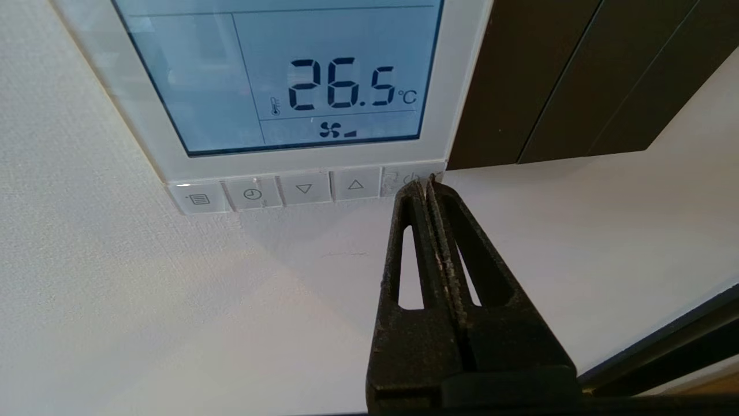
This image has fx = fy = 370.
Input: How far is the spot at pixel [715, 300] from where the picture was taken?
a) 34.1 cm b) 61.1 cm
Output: a)
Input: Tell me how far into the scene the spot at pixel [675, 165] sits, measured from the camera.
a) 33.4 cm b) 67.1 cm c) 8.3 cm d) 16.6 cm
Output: d)
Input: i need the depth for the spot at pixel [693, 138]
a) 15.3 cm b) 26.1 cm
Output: a)
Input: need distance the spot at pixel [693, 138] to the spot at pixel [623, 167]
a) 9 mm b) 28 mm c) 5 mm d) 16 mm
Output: b)
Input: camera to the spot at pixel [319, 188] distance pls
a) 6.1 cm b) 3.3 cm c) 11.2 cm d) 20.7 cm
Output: c)
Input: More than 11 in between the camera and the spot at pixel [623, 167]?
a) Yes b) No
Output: b)
